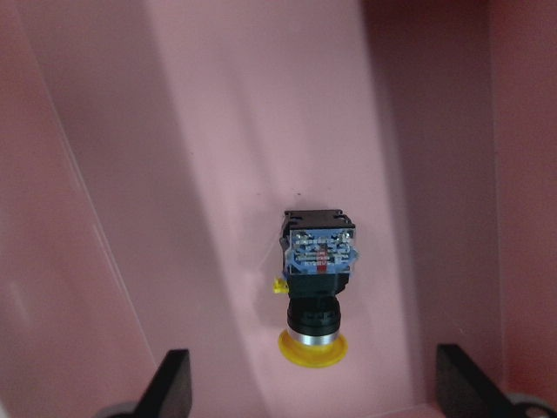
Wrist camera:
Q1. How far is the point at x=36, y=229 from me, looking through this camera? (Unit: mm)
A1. 173 mm

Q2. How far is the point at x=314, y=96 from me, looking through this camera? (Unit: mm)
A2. 207 mm

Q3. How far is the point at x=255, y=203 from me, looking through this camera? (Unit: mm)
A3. 222 mm

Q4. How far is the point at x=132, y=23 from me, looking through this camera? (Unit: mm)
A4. 191 mm

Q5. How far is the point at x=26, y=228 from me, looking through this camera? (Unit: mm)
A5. 167 mm

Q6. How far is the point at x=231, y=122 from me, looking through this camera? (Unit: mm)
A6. 208 mm

